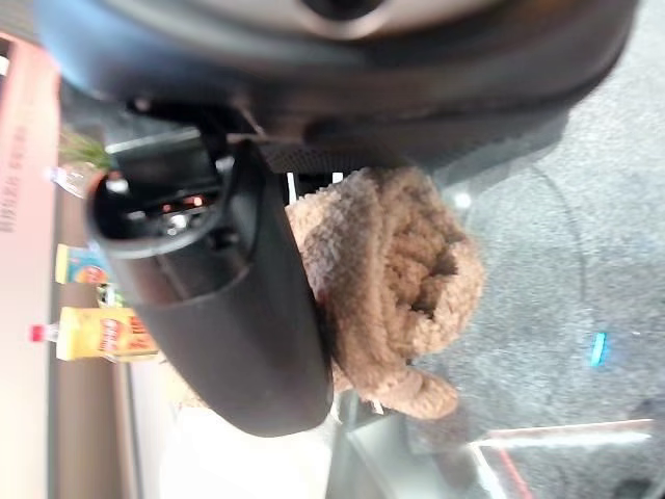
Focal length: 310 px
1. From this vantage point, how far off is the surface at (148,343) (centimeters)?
Around 47.3 cm.
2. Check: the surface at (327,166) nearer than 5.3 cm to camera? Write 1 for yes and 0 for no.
0
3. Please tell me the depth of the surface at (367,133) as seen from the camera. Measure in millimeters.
62 mm or so.
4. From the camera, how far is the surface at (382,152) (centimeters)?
That's 7.7 cm.
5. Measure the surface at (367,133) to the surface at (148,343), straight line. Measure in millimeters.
Around 520 mm.
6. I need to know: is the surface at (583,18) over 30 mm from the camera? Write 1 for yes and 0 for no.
1
